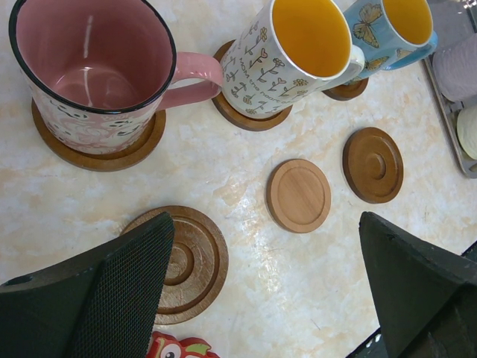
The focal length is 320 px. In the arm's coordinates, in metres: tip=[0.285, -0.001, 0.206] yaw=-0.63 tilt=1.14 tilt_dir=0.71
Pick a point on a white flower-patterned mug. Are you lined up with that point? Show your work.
White flower-patterned mug: pixel (312, 48)
Going straight down, the gripper lands at: (179, 235)
Error right in the picture ≈ 0.100 m
Error up in the picture ≈ 0.182 m
Picture right, in the arm's axes = (cos(yaw), sin(yaw)) = (cos(-0.63), sin(-0.63)) = (0.808, -0.589)
Picture up, in the arm's axes = (-sin(yaw), cos(yaw)) = (0.589, 0.808)
Move = error right * picture right + error up * picture up = 0.100 * (0.808, -0.589) + 0.182 * (0.589, 0.808) = (0.188, 0.088) m
Goal = tip + move = (0.285, -0.001) + (0.188, 0.088) = (0.473, 0.087) m
Length of the move = sqrt(0.188^2 + 0.088^2) = 0.208 m
Lined up (within 0.02 m)? 0.208 >= 0.02, so no
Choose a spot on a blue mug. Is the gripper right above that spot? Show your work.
Blue mug: pixel (393, 33)
Going straight down, the gripper lands at: (179, 235)
Error right in the picture ≈ 0.182 m
Error up in the picture ≈ 0.206 m
Picture right, in the arm's axes = (cos(yaw), sin(yaw)) = (cos(-0.63), sin(-0.63)) = (0.808, -0.589)
Picture up, in the arm's axes = (-sin(yaw), cos(yaw)) = (0.589, 0.808)
Move = error right * picture right + error up * picture up = 0.182 * (0.808, -0.589) + 0.206 * (0.589, 0.808) = (0.268, 0.059) m
Goal = tip + move = (0.285, -0.001) + (0.268, 0.059) = (0.553, 0.058) m
Length of the move = sqrt(0.268^2 + 0.059^2) = 0.274 m
Lined up (within 0.02 m)? 0.274 >= 0.02, so no
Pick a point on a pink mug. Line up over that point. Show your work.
Pink mug: pixel (101, 63)
Going straight down, the gripper lands at: (179, 235)
Error right in the picture ≈ -0.084 m
Error up in the picture ≈ 0.146 m
Picture right, in the arm's axes = (cos(yaw), sin(yaw)) = (cos(-0.63), sin(-0.63)) = (0.808, -0.589)
Picture up, in the arm's axes = (-sin(yaw), cos(yaw)) = (0.589, 0.808)
Move = error right * picture right + error up * picture up = -0.084 * (0.808, -0.589) + 0.146 * (0.589, 0.808) = (0.018, 0.167) m
Goal = tip + move = (0.285, -0.001) + (0.018, 0.167) = (0.303, 0.166) m
Length of the move = sqrt(0.018^2 + 0.167^2) = 0.168 m
Lined up already (within 0.02 m)? 0.168 >= 0.02, so no
